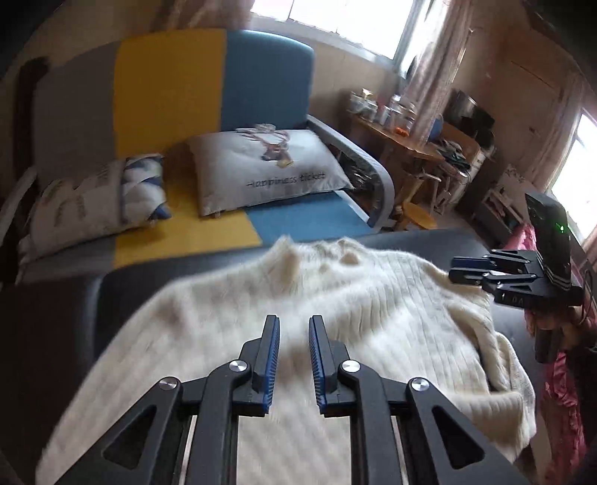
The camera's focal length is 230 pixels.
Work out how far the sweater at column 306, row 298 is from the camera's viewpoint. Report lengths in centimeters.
25.1 cm.
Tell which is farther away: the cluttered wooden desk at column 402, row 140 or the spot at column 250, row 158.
The cluttered wooden desk at column 402, row 140.
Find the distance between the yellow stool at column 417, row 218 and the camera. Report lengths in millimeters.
1098 mm.
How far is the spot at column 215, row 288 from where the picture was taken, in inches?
9.0 in.
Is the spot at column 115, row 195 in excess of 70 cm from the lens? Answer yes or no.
No.
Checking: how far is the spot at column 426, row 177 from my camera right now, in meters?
1.048 m.
